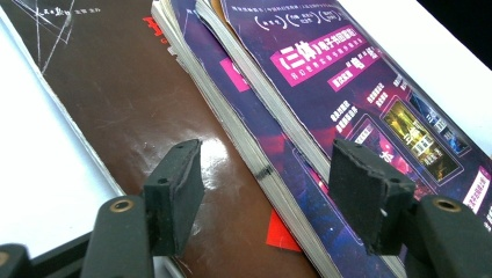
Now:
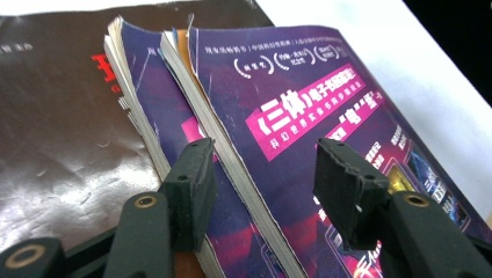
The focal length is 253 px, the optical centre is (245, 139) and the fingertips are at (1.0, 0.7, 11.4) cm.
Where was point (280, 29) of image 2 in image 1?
out of view
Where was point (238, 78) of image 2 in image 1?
[259, 29]
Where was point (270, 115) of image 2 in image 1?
[289, 57]
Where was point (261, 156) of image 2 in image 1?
[285, 82]
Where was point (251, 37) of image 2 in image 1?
[265, 2]
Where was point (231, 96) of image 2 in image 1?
[256, 40]
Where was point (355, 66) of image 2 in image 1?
[355, 27]
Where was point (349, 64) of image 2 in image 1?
[350, 25]
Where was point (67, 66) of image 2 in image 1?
[127, 25]
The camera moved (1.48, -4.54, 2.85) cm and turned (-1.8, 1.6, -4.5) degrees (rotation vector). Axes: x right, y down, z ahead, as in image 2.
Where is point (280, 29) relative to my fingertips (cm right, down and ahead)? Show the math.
Match in image 1: out of view, so can't triangulate
Depth by eye ≈ 18.2 cm
Right of the camera = (x - centre x) * depth / focal length = (280 - 245) * 18.2 / 253 = 2.5 cm
Down from the camera = (y - centre y) * depth / focal length = (29 - 139) * 18.2 / 253 = -7.9 cm
Offset = (right, down, depth) - fingertips = (2.5, -7.9, 18.2) - (1.0, 0.7, 11.4) = (1.5, -8.6, 6.8) cm
If I closed now, would that point be between the fingertips? no
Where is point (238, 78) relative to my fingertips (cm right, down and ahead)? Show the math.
Match in image 1: (259, 29)
Lens distortion: small
Without the rotation = (259, 29) rotated by (1.8, -1.6, 4.5) degrees = (261, 21)
Parallax in y = 21 - 78 = -57 px
Pixels from centre = 21 - 139 = -118 px
Depth = (focal length * move down - pixels from centre * move ahead) / parallax = (253 * (-4.54) - (-118) * 2.85) / (-57) = (-1148.62 - (-336.3)) / (-57) = -812.32 / (-57) = 14.3 cm
Right of the camera = (x - centre x) * depth / focal length = (238 - 245) * 14.3 / 253 = -0.4 cm
Down from the camera = (y - centre y) * depth / focal length = (78 - 139) * 14.3 / 253 = -3.4 cm
Offset = (right, down, depth) - fingertips = (-0.4, -3.4, 14.3) - (1.0, 0.7, 11.4) = (-1.4, -4.1, 2.9) cm
If I closed now, would that point be between the fingertips? no
